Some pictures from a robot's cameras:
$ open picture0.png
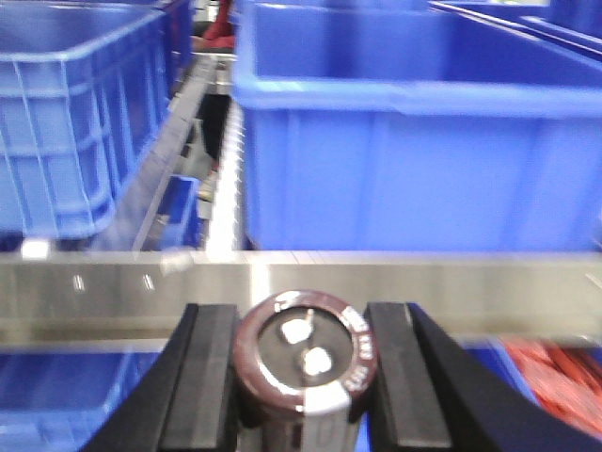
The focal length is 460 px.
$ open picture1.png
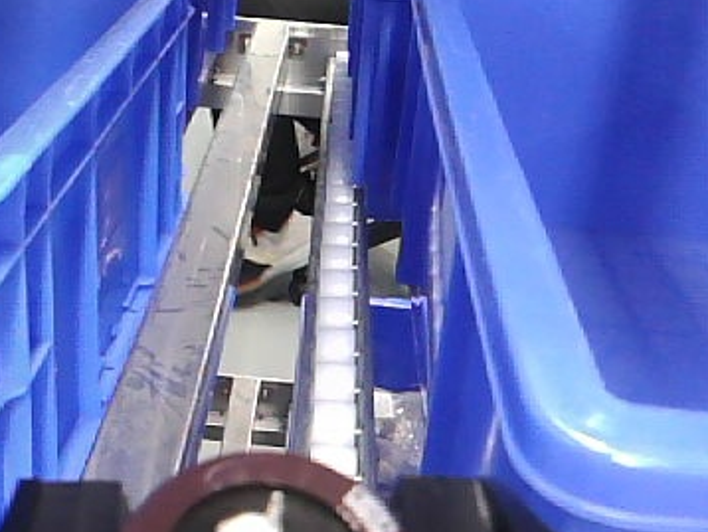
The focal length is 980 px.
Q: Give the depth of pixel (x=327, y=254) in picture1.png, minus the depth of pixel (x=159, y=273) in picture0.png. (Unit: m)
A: 0.224 metres
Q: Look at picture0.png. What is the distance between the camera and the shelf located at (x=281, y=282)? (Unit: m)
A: 0.430 metres
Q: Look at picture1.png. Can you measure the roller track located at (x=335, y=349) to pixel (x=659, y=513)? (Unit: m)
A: 0.360 metres
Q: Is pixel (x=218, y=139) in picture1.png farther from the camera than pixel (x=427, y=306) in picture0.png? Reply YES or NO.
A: YES
